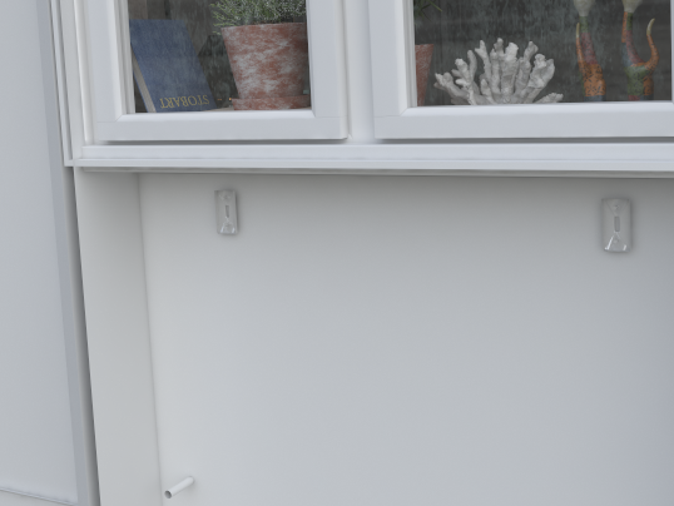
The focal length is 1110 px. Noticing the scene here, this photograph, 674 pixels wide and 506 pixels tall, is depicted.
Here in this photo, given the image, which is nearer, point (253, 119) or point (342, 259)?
point (253, 119)

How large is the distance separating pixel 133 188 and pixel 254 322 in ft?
1.09

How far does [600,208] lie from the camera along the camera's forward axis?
5.34 ft

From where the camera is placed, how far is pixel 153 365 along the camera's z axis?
2072 mm

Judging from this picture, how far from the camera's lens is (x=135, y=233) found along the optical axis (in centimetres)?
201

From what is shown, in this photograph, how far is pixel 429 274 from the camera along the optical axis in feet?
5.82

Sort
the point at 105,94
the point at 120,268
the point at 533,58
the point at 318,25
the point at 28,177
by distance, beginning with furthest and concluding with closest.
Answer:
the point at 28,177, the point at 120,268, the point at 105,94, the point at 318,25, the point at 533,58

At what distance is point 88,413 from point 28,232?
1.36 feet

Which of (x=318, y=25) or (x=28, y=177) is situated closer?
(x=318, y=25)

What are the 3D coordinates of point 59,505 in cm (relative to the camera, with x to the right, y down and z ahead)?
(-56, 51, 226)

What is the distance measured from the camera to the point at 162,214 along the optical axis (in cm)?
200

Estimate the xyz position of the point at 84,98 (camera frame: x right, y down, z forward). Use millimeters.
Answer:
(-431, -264, 1865)

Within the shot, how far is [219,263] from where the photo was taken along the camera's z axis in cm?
196

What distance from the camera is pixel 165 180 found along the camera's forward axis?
198 cm

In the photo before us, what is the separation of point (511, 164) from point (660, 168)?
0.63 feet

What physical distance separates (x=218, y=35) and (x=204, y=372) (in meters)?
0.63

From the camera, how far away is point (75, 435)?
216 cm

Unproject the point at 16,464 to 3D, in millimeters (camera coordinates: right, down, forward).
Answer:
(-663, 437, 2294)

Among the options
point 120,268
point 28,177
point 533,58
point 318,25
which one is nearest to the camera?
point 533,58

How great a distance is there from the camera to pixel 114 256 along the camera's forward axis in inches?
77.1

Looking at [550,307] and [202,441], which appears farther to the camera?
[202,441]

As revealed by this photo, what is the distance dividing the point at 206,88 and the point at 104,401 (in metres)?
0.59

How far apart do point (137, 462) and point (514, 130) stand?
977 millimetres
